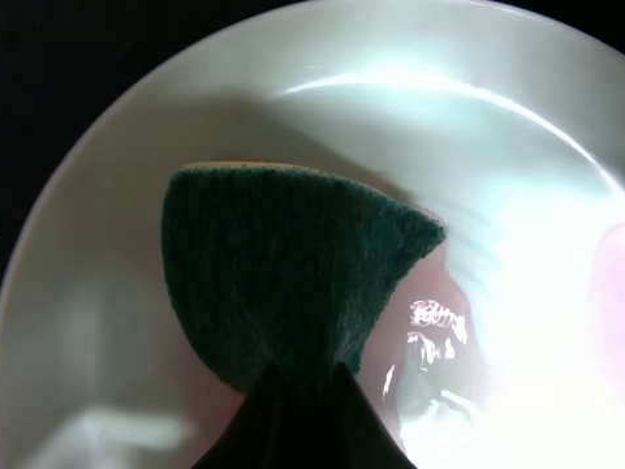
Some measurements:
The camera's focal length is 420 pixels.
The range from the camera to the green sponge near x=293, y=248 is 8 cm.
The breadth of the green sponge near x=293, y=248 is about 5 cm.
